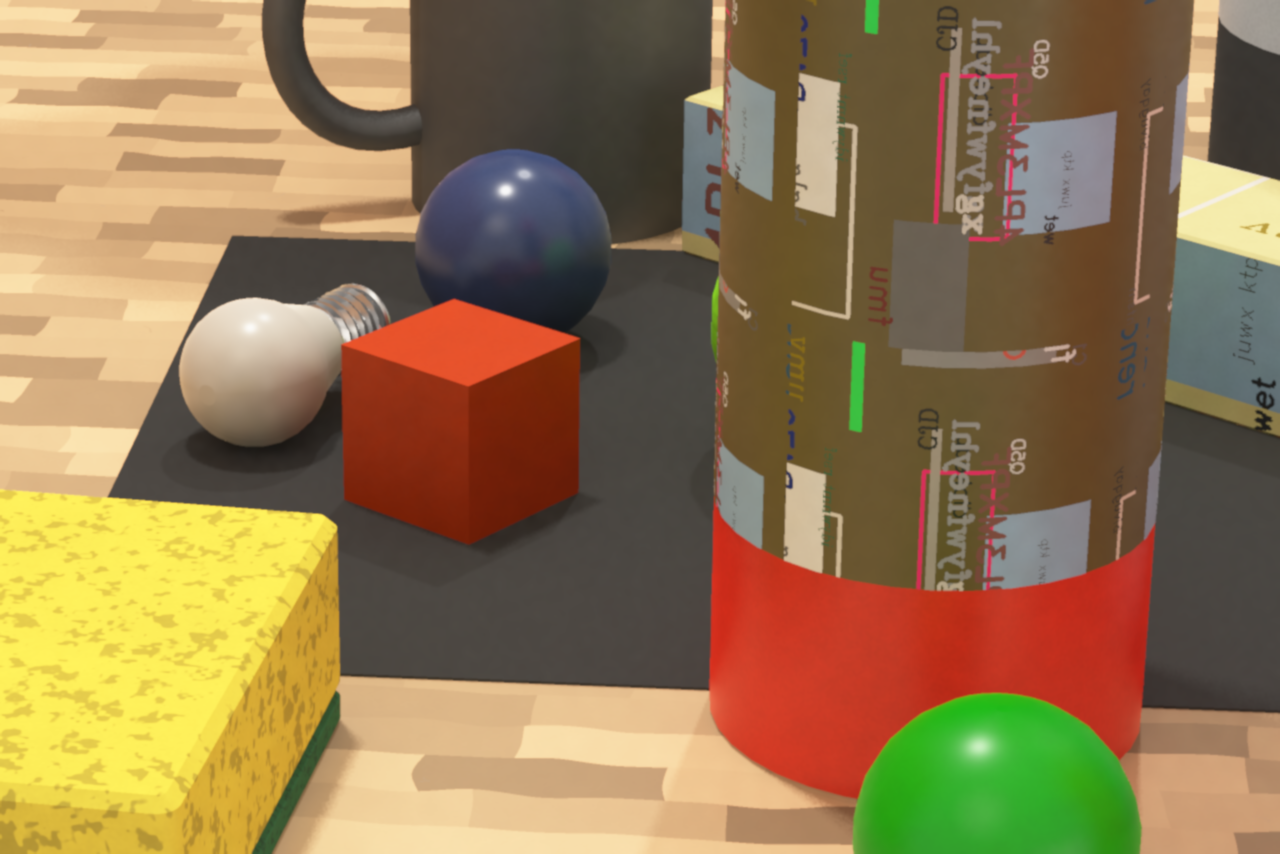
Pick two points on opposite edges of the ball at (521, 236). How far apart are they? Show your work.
Physical size ≈ 4.2 cm
Endpoints: (420, 216), (611, 255)
Size in pixels = sqrt((611 - 420)^2 + (255 - 216)^2) = 195 px
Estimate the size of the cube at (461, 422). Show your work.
Physical size ≈ 4.6 cm
Endpoints: (343, 422), (578, 422)
Size in pixels = 578 - 343 = 235 px
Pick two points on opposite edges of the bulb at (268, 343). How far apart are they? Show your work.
Physical size ≈ 2.7 cm
Endpoints: (222, 305), (326, 391)
Size in pixels = sqrt((326 - 222)^2 + (391 - 305)^2) = 135 px
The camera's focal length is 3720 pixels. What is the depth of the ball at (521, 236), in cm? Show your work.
Depth = focal length * physical size / size in pixels = 3720 * 4.2 / 195 = 80.1 cm
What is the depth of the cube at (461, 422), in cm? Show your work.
Depth = focal length * physical size / size in pixels = 3720 * 4.6 / 235 = 72.8 cm
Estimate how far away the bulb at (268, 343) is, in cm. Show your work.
Depth = focal length * physical size / size in pixels = 3720 * 2.7 / 135 = 74.4 cm
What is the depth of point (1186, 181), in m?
0.803
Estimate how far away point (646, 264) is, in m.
0.861
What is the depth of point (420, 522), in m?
0.722
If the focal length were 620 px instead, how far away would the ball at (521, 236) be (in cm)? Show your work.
Depth = focal length * physical size / size in pixels = 620 * 4.2 / 195 = 13.4 cm
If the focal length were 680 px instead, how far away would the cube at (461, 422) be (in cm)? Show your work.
Depth = focal length * physical size / size in pixels = 680 * 4.6 / 235 = 13.3 cm
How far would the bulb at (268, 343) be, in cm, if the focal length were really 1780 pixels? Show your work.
Depth = focal length * physical size / size in pixels = 1780 * 2.7 / 135 = 35.6 cm
